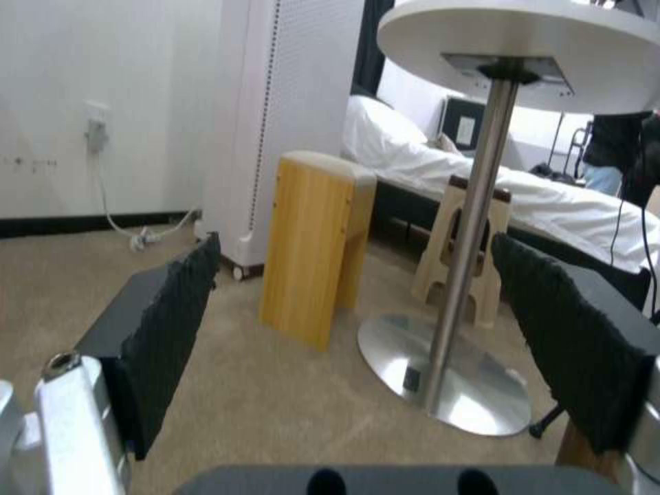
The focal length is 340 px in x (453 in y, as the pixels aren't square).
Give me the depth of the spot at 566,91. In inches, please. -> 32.8 in
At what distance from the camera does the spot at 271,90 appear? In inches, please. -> 48.8 in
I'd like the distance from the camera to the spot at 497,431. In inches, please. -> 34.9 in
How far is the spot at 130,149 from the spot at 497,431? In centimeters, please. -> 152.5 cm
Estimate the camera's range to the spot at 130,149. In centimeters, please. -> 137.4 cm
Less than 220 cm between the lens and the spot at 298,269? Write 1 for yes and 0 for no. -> 1
